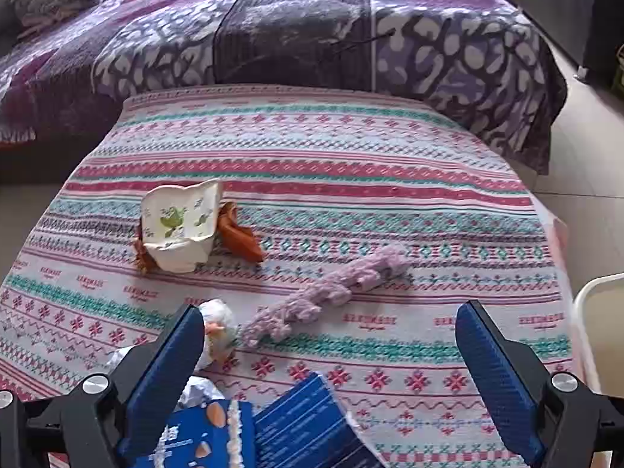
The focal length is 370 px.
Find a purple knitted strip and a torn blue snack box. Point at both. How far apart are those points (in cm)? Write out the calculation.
Purple knitted strip: at (331, 288), depth ≈ 28.7 cm
Torn blue snack box: at (271, 462), depth ≈ 16.8 cm
Difference in the image plane ≈ 8.5 cm
Depth difference = 28.7 − 16.8 = 11.9 cm
Total distance = √(difference in the image plane² + depth difference²) = √(8.5² + 11.9²) = 14.6 cm
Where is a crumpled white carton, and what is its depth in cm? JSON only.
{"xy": [179, 228], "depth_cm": 32.8}
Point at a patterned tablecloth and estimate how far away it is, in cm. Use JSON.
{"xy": [397, 198], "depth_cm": 35.8}
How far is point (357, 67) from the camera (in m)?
0.530
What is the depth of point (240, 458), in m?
0.165
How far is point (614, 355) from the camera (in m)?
0.230
